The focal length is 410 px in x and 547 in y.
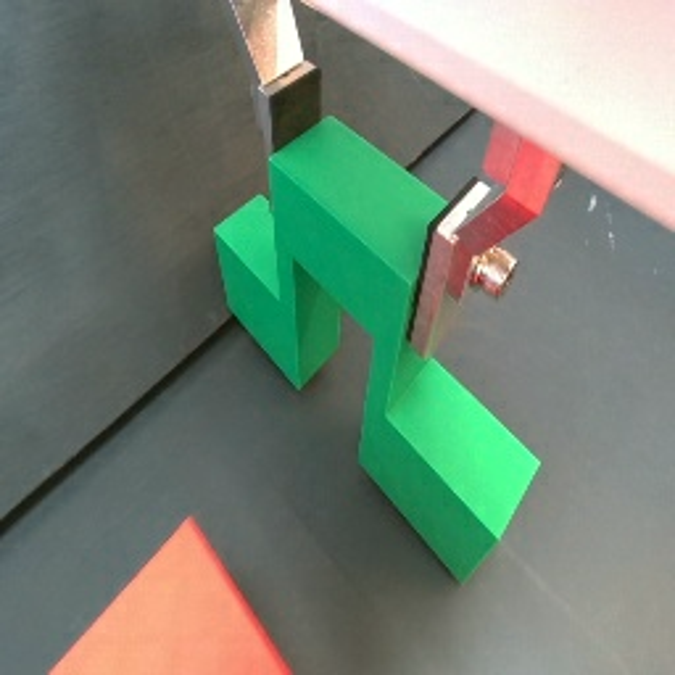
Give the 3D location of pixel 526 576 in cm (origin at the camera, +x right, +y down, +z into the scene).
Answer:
(8.7, 7.8, 18.2)

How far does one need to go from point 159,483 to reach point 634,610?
0.219m

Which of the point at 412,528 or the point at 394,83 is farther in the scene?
the point at 394,83

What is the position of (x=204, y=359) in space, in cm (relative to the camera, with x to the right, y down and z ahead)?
(-7.3, 0.9, 24.1)

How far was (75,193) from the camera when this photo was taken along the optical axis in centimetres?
20.1

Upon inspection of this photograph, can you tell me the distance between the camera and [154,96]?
8.70 inches

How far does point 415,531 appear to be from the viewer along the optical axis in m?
0.192

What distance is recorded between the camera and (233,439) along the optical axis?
8.51 inches

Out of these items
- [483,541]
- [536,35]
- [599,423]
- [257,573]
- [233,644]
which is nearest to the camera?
[536,35]

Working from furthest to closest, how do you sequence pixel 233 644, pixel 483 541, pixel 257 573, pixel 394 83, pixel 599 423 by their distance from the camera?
pixel 394 83 > pixel 599 423 > pixel 257 573 > pixel 483 541 > pixel 233 644

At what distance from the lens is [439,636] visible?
0.170m

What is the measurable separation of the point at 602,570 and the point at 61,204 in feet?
0.925

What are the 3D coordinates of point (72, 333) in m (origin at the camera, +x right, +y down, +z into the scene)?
(-0.126, -0.003, 0.200)

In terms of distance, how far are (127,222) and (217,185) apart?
0.052m

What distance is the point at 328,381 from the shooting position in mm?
233

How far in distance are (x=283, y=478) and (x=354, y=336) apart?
7.9 centimetres

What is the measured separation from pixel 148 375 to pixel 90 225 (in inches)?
2.49

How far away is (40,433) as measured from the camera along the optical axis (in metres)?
0.193

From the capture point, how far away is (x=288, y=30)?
0.484 ft

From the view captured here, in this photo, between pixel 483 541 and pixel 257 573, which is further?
pixel 257 573

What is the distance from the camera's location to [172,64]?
0.742 feet

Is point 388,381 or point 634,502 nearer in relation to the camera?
point 388,381

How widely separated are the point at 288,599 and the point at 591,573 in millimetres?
135
